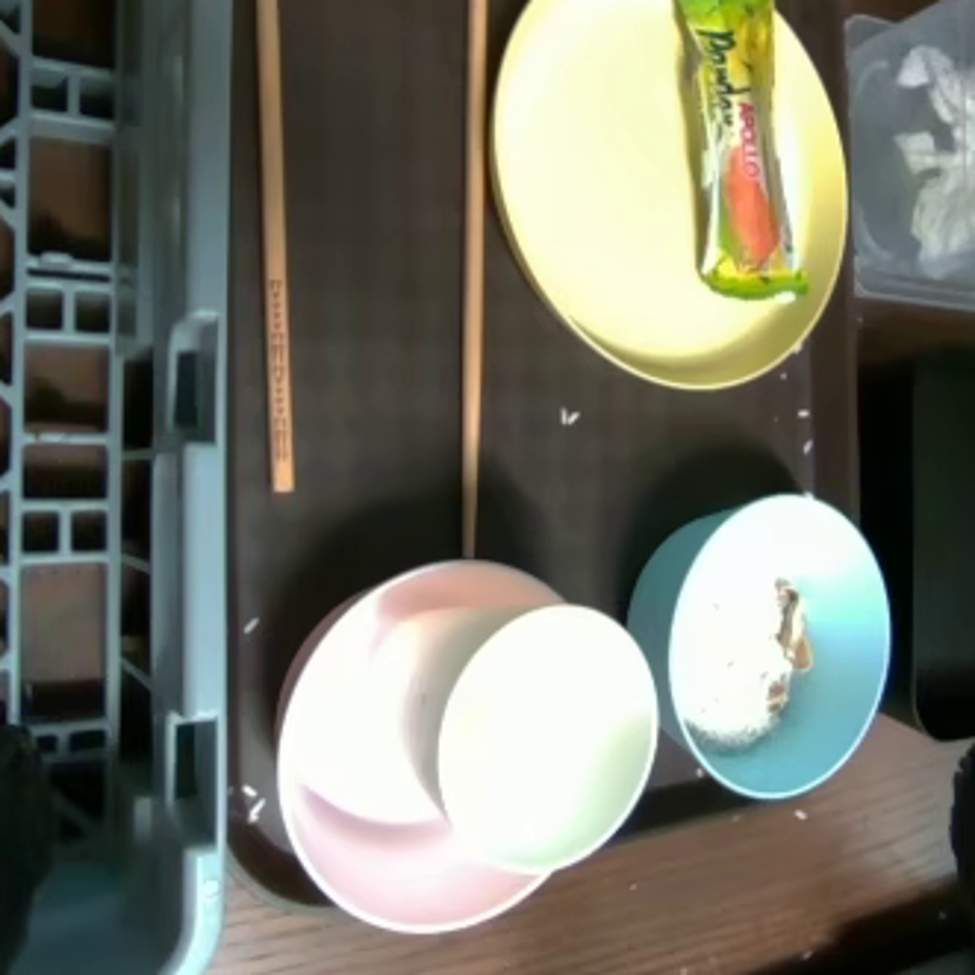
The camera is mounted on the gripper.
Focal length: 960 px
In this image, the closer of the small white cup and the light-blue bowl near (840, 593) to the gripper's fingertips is the small white cup.
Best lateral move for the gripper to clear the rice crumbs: left.
